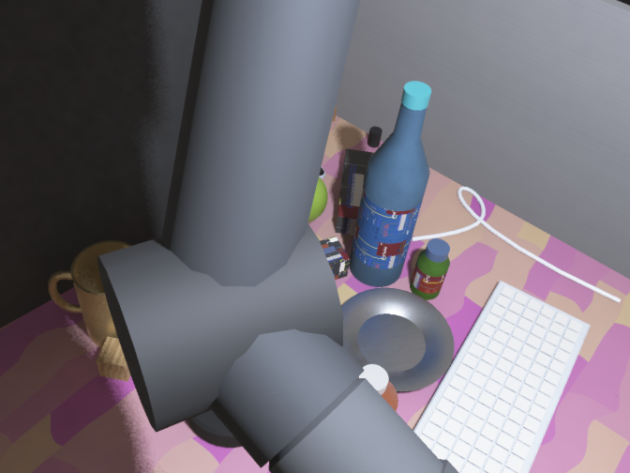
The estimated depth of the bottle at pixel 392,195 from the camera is 0.791 meters.
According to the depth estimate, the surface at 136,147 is 0.805 meters from the camera.
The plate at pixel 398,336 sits 0.863 meters from the camera.
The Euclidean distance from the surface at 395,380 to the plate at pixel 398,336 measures 0.071 meters.
